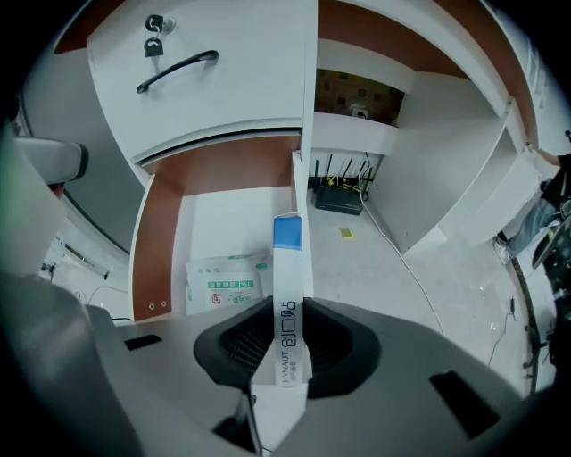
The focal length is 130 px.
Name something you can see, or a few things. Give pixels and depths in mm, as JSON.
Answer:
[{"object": "white packet", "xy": [227, 280], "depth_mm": 199}, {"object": "drawer", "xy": [161, 241], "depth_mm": 219}, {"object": "router", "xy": [339, 199], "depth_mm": 719}]

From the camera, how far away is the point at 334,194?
0.747 metres

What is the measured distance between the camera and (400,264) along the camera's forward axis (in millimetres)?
548

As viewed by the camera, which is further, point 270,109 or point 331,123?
point 331,123

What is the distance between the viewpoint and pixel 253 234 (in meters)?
0.282

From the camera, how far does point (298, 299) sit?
0.098 meters

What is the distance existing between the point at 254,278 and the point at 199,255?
0.144 metres

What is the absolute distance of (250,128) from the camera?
0.494 feet

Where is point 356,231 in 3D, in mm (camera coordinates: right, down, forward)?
(355, 22, 645)

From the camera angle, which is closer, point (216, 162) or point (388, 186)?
point (216, 162)

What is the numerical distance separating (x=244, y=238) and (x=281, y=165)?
164mm

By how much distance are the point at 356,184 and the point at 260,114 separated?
79.7cm

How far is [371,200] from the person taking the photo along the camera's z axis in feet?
2.549

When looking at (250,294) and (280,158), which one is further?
(280,158)

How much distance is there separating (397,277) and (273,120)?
2.475ft

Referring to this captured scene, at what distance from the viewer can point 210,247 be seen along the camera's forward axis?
26.2 centimetres

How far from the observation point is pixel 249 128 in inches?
5.97

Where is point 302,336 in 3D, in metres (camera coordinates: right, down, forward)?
(0.013, 0.090, 0.094)
